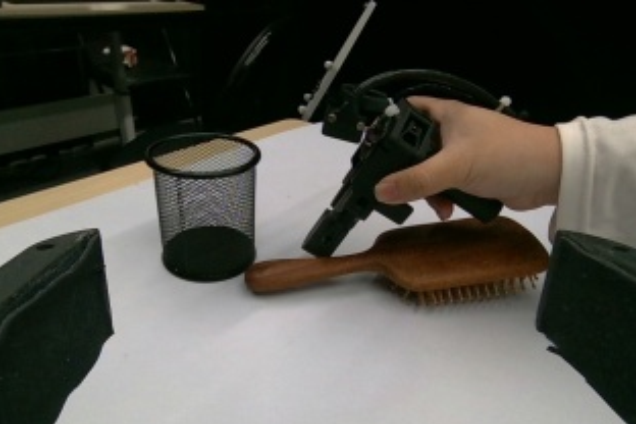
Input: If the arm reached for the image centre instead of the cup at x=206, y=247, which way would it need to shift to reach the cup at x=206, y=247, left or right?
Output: left
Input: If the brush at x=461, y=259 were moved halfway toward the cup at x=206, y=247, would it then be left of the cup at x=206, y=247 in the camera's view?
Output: no
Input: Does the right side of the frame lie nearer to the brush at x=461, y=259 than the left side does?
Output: yes
